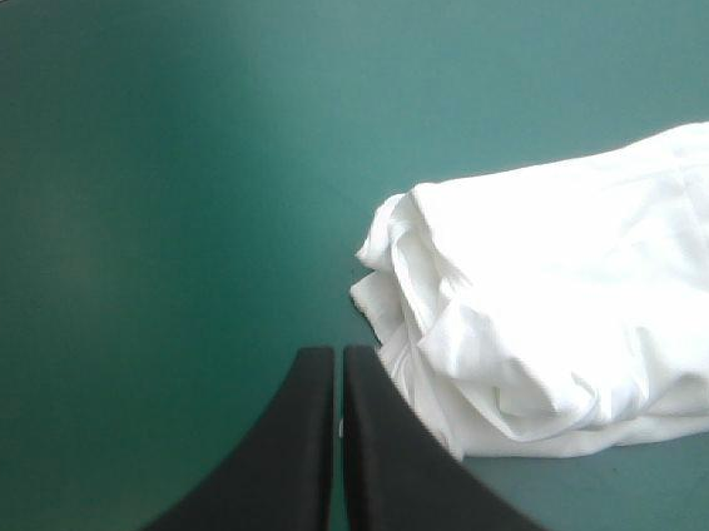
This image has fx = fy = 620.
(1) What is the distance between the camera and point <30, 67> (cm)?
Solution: 43.7 cm
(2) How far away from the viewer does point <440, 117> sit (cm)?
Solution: 40.9 cm
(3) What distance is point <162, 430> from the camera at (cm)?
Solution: 36.4 cm
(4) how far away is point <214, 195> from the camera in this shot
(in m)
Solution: 0.402 m
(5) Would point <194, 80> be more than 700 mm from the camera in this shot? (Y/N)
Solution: N
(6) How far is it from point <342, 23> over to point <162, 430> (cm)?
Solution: 29.6 cm
